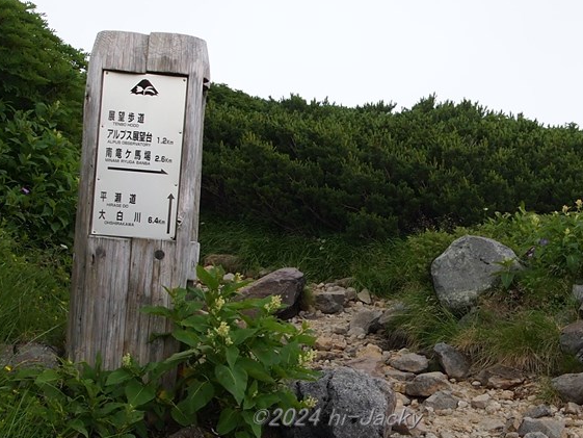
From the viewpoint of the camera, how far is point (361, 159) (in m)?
10.9

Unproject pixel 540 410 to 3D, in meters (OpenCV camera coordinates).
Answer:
(1.71, 1.31, 6.23)

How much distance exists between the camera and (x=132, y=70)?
523 centimetres

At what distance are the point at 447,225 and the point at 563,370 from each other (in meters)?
3.57

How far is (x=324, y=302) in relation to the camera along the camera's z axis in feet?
30.3

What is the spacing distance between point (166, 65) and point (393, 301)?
4.40 metres

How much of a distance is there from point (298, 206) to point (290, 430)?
575 cm

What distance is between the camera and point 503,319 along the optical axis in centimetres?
736

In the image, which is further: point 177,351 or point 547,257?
point 547,257

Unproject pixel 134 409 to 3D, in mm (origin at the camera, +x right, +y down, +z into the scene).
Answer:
(-808, 981, 4793)

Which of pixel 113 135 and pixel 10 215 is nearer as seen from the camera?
pixel 113 135

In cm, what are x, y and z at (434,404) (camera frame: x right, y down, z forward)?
(102, 132, 652)

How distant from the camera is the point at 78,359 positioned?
520cm

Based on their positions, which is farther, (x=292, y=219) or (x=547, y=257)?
(x=292, y=219)

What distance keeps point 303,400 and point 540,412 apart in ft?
6.68

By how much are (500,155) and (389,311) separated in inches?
120

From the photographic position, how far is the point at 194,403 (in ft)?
15.6

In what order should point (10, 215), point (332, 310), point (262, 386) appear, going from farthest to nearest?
1. point (332, 310)
2. point (10, 215)
3. point (262, 386)

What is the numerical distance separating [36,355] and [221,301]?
1.27 m

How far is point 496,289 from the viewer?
769cm

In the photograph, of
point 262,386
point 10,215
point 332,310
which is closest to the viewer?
point 262,386

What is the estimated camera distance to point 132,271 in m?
5.13

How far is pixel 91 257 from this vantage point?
5.16 m
